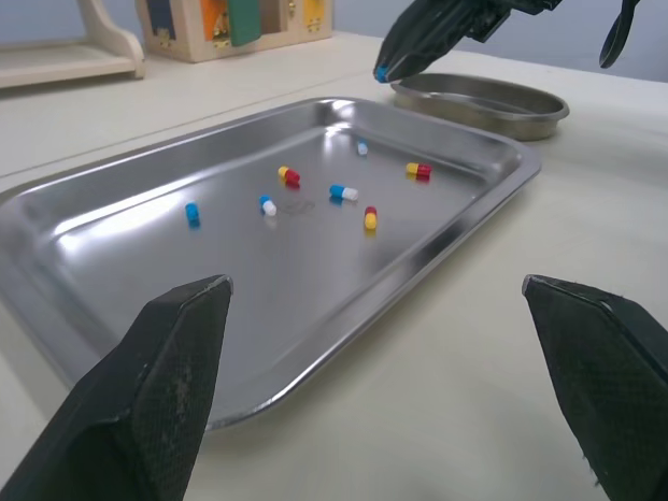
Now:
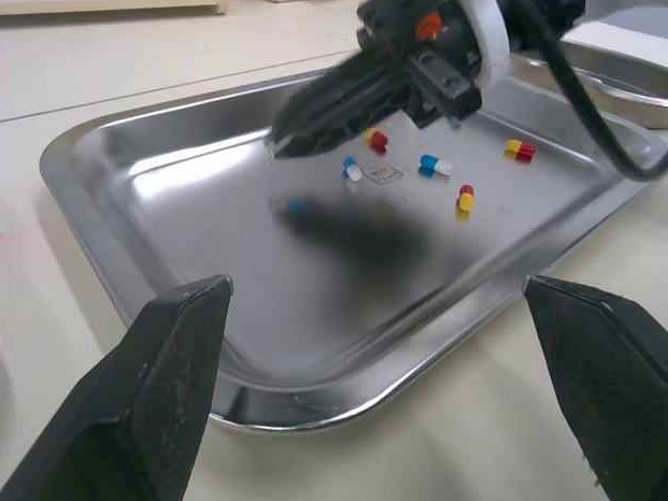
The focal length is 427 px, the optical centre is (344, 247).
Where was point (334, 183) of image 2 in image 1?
[253, 220]
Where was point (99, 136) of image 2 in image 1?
[20, 201]
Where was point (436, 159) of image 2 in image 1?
[342, 188]
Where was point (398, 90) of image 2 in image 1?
moved
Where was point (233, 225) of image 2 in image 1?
[159, 268]
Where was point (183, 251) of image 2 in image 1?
[111, 297]
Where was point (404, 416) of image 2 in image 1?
[320, 406]
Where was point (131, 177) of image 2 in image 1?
[56, 238]
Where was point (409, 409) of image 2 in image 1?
[323, 399]
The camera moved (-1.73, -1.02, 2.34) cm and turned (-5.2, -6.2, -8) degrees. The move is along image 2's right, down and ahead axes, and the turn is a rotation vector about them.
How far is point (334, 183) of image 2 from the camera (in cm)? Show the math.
In image 1: (253, 220)
Lens distortion: small
Corrected for the turn = (253, 220) rotated by (5.2, 6.2, 8) degrees = (307, 172)
Disparity in x = 307 − 334 = -27 px
Pixels from centre = 307 − 344 = -37 px
Depth = (focal length × move right − pixels from centre × move ahead) ÷ disparity = (427 × (-1.73) − (-37) × 2.34) ÷ (-27) = (-738.71 − (-86.58)) ÷ (-27) = -652.13 ÷ (-27) = 24.2 cm
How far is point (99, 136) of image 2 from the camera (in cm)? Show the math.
In image 1: (20, 201)
Lens distortion: too large to triangulate
Depth ≈ 21.4 cm
